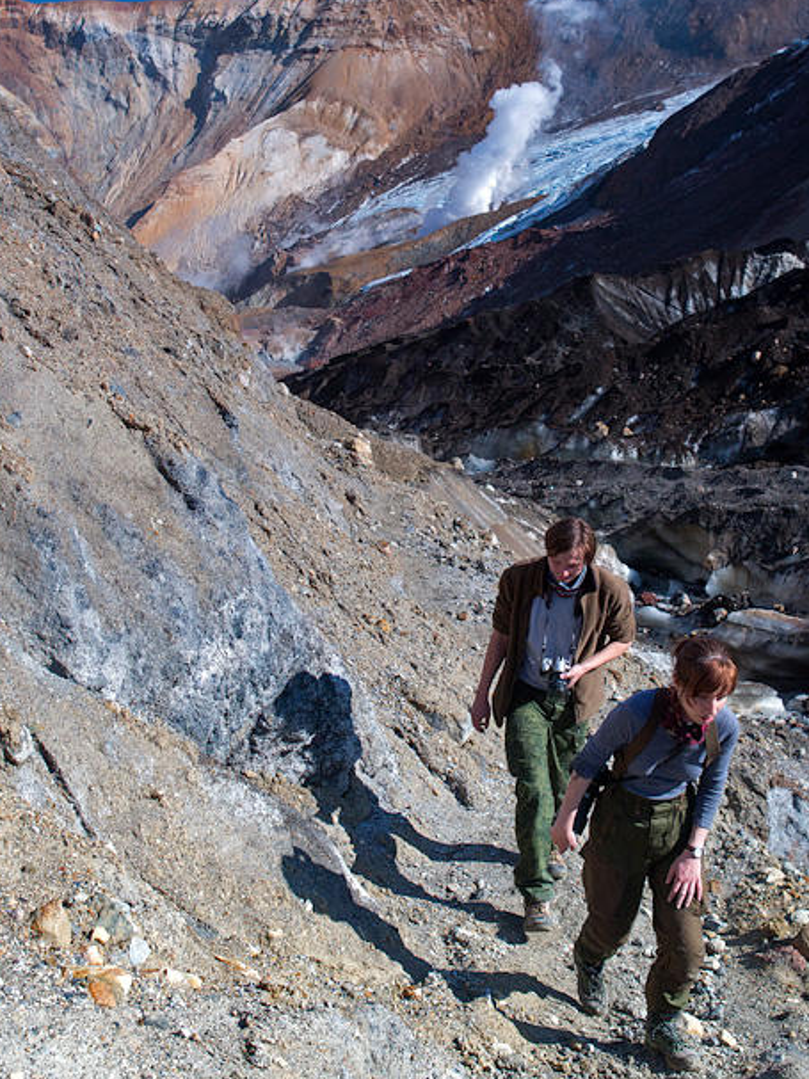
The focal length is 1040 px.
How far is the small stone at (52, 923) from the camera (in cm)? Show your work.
Edges: (56, 899), (56, 948)
Physical size: about 11.0 cm
Size in the image = 948 - 899 = 49 px
Distance from the camera = focal length * physical size / size in the image = 1040 * 11.0 / 49 = 233.5 cm
